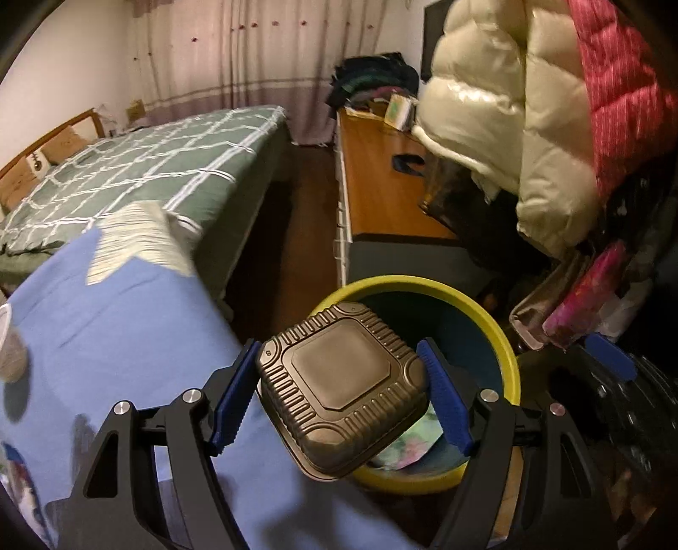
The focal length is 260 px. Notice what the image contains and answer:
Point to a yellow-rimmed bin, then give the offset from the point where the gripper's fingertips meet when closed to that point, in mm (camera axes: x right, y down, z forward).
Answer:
(502, 340), offset (184, 34, 110)

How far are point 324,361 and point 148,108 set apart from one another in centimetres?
354.9

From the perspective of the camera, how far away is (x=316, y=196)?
1.961m

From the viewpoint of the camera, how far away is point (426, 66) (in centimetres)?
108.3

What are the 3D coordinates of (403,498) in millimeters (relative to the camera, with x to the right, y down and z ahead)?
(52, 170, 143)

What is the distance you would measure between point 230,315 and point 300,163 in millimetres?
2073

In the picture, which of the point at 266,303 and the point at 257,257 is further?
the point at 257,257

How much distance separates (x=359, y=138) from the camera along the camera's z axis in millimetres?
1085

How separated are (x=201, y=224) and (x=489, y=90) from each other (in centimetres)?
68.9

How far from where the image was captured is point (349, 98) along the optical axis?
1.689m

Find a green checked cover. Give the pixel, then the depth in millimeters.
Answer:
(148, 169), 864 millimeters

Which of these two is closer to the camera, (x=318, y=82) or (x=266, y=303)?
(x=266, y=303)

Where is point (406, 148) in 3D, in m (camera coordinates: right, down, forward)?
(0.313, -0.585, 1.032)

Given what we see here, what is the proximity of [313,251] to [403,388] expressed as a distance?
1.455 meters

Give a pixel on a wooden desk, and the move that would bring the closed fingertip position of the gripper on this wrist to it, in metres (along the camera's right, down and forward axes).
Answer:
(381, 190), offset (0.130, -0.288, 0.579)

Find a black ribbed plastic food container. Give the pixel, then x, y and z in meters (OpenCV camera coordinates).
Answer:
(343, 393), at (0.003, 0.043, 0.090)

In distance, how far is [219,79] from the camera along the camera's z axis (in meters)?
1.943

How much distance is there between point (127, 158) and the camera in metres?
1.048

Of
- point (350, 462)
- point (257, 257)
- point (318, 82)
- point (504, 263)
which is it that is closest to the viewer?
point (350, 462)

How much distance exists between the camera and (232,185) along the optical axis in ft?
2.659

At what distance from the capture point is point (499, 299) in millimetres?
450
